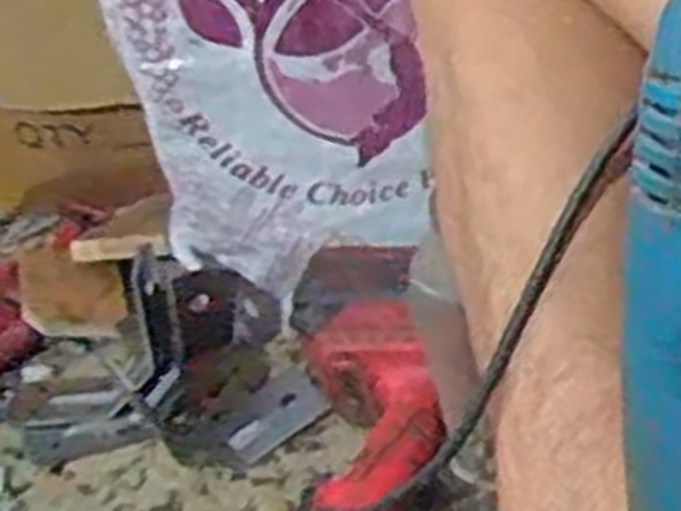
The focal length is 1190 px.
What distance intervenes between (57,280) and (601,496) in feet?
2.031

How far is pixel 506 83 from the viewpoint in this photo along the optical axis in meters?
0.454

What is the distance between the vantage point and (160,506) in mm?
683

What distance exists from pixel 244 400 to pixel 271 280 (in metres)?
0.085

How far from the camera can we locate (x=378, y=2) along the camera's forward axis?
2.306 ft

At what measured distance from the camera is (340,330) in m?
0.666

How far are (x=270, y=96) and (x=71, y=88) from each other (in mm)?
295

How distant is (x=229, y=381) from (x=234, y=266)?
0.079m

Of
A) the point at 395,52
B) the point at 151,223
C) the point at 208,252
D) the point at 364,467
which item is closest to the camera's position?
the point at 364,467

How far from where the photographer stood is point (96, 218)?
1.053 meters

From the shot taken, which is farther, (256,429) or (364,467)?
(256,429)

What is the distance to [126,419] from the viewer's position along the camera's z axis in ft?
2.460

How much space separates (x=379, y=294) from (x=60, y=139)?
17.30 inches

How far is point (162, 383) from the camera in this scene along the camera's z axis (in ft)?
2.444

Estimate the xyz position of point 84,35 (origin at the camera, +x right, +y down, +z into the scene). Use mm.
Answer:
(-188, -163, 912)

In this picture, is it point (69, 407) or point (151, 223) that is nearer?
point (69, 407)

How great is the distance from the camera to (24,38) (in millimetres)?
917

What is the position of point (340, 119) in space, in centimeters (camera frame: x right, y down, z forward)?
(0.1, -8.1, 71.3)

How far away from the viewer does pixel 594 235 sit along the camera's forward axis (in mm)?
425

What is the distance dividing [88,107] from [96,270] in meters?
0.129

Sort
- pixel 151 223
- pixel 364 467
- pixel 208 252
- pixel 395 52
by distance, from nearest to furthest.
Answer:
1. pixel 364 467
2. pixel 395 52
3. pixel 208 252
4. pixel 151 223

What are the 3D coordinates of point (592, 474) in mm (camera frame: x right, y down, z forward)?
(90, 78, 418)
